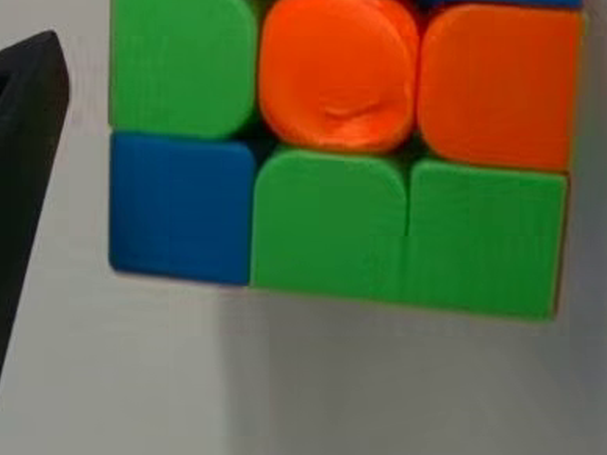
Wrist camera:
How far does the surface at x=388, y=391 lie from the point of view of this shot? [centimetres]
18.8 centimetres.

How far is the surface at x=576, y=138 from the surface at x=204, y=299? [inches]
2.9 inches or so.

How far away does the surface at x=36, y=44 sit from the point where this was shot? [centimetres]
Maybe 12.3 centimetres.

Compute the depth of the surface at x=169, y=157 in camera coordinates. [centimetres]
I'd say 12.4 centimetres.

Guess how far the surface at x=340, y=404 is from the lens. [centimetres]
Its depth is about 19.1 centimetres.

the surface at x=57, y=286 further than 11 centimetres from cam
Yes.

